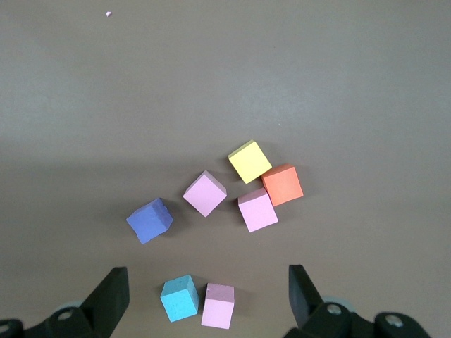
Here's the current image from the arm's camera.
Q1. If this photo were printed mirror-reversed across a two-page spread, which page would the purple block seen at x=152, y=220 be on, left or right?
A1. right

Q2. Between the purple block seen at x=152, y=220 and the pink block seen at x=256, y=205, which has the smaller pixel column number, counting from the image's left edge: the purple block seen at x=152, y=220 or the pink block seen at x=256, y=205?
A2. the purple block

